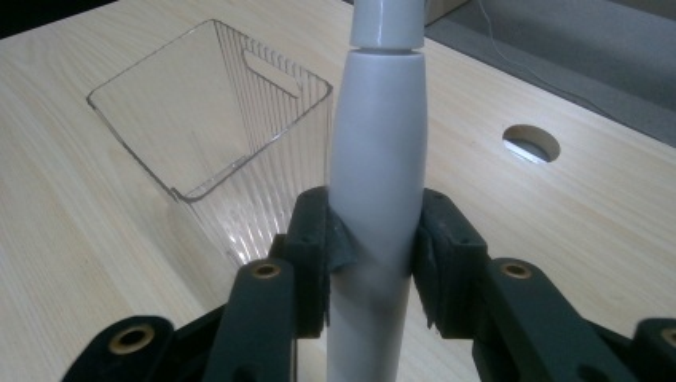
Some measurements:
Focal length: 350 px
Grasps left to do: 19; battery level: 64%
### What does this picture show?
A black gripper holds a smooth, pale grey, rod-like object above a light wood-grain surface, with a clear ribbed container nearby.

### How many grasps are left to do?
There are 19 grasps left to do.

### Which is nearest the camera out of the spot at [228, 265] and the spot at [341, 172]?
Looking at the spot at [228, 265] and the spot at [341, 172], the camera sits closer to the spot at [341, 172].

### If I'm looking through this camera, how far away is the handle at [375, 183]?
The camera depth at the handle at [375, 183] is 3.2 in.

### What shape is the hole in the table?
Round

